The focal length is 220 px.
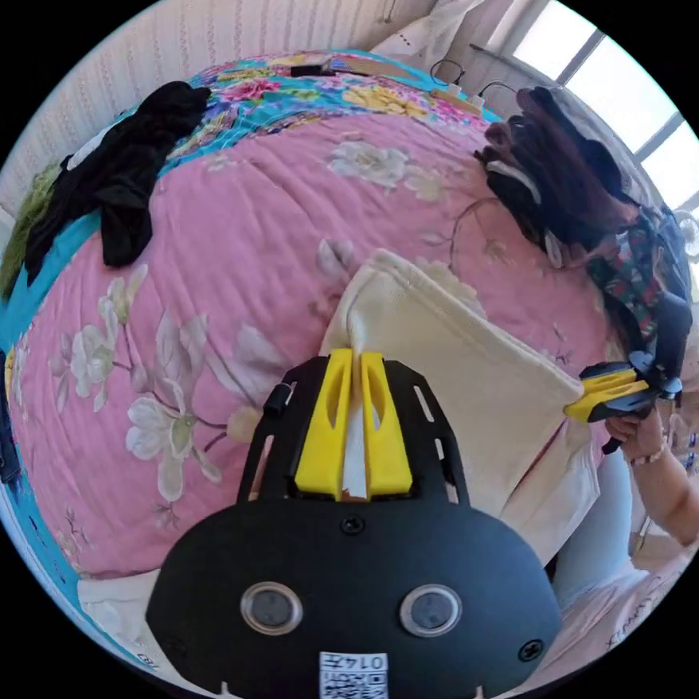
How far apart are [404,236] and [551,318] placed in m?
0.27

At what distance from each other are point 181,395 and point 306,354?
12.9 centimetres

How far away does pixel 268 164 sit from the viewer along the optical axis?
238mm

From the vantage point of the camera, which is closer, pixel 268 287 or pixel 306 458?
pixel 306 458

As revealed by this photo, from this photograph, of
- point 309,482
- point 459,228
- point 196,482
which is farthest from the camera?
point 459,228

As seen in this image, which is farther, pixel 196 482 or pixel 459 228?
pixel 459 228

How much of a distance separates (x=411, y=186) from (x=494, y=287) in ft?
0.60

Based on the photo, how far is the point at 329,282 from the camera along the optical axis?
8.63 inches

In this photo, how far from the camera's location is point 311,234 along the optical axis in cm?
22.3

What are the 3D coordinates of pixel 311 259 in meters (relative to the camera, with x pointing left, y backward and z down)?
(0.040, -0.219, -0.092)

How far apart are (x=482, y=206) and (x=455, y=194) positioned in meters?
0.06

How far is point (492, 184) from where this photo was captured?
0.29m

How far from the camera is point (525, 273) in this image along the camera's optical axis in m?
0.27

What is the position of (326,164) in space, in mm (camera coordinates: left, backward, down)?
(36, -247, -255)

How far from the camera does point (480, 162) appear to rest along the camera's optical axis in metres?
0.31

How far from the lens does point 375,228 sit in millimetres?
237

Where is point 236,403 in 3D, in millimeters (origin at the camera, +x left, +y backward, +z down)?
(104, -187, 49)

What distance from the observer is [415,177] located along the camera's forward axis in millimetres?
265

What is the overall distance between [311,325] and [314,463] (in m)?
0.16

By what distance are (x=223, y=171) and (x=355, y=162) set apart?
190mm

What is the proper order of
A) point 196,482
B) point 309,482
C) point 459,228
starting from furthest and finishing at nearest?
1. point 459,228
2. point 196,482
3. point 309,482

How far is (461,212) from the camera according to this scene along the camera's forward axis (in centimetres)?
26.7

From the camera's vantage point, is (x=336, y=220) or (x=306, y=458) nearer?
(x=306, y=458)
